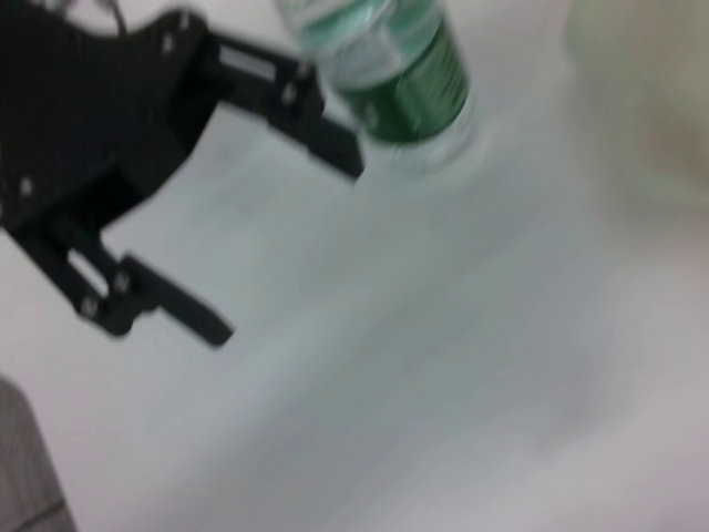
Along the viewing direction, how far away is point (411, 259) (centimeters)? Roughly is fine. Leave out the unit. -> 33
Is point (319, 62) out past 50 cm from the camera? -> no
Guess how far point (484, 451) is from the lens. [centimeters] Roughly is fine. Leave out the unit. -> 29
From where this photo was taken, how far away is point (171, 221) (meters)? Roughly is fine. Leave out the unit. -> 0.39
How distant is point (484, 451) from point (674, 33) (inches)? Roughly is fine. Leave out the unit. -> 8
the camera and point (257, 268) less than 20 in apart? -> yes
